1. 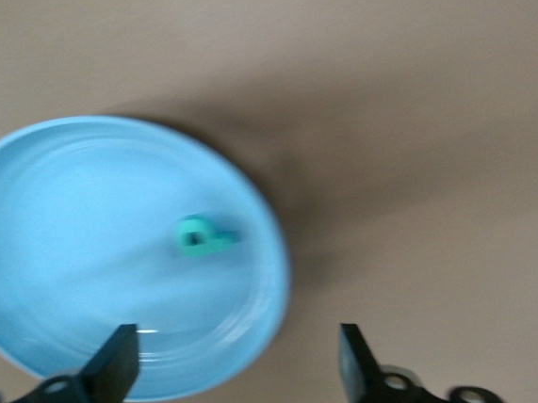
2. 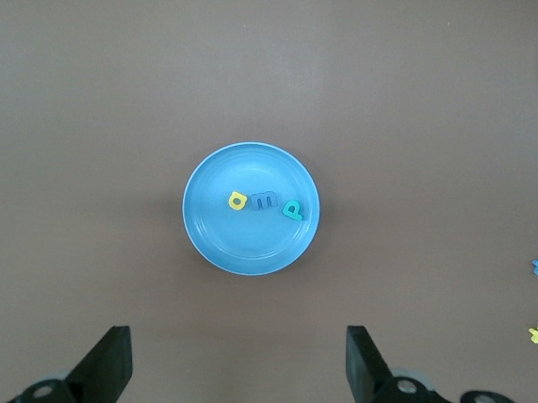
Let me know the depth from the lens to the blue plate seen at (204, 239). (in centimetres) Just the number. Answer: 54.3
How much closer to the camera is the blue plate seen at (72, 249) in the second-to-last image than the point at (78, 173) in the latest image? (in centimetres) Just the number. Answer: 30.7
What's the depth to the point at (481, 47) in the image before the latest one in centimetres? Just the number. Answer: 19.5
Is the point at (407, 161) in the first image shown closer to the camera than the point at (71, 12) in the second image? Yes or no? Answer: yes
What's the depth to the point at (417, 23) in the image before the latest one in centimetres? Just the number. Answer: 19.0
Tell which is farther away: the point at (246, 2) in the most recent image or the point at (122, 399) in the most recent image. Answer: point at (122, 399) in the most recent image
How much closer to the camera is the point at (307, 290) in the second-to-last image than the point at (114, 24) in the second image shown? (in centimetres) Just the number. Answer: 24.7
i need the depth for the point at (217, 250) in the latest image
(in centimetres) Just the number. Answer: 54.7
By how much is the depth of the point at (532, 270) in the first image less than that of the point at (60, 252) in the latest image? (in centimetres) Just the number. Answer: 30.4
